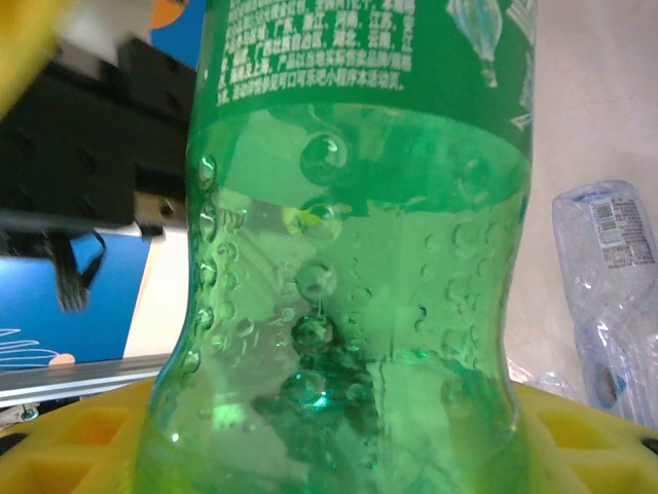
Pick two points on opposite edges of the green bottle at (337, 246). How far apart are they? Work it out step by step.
Real size ≈ 6.2 cm
Endpoints: (189, 245), (516, 249)
Size in the image = √((516 - 189)² + (249 - 245)²) = 327 px
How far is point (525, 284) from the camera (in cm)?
32.7
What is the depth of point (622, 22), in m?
0.291
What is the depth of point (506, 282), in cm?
7.5
